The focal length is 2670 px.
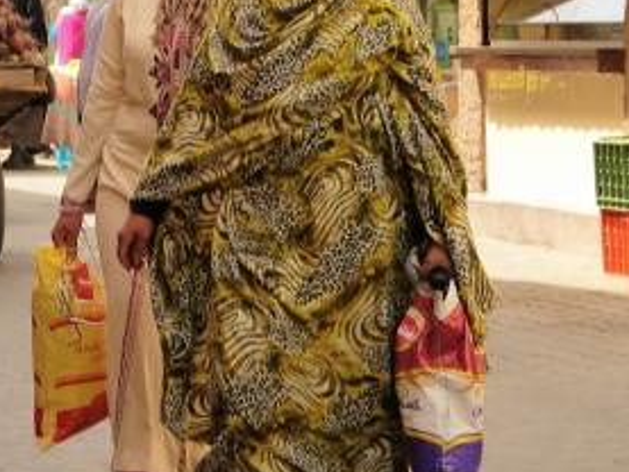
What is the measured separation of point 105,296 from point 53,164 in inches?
773

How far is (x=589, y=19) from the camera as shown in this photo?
55.9 feet

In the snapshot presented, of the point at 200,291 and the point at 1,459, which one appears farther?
the point at 1,459

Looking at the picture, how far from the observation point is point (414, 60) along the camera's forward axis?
253 inches

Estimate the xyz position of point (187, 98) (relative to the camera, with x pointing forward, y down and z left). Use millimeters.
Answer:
(6553, -337, 312)

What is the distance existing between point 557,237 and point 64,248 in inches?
381

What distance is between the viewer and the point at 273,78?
641 cm

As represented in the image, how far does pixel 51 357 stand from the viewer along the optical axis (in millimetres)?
7105

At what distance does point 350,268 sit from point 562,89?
10952 millimetres

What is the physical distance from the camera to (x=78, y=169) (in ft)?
23.2

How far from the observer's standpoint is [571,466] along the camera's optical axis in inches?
344

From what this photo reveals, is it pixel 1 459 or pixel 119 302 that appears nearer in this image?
pixel 119 302

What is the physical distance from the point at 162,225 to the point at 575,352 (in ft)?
17.0

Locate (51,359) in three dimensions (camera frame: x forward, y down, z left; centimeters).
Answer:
(711, 33, 70)

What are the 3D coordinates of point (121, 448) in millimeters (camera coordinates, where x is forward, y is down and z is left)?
(6983, 555, 504)

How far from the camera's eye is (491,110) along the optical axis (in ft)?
59.3

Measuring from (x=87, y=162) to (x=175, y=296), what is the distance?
59cm

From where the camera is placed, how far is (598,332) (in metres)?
12.4

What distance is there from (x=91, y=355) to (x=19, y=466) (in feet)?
5.15

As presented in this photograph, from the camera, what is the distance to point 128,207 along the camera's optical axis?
700cm
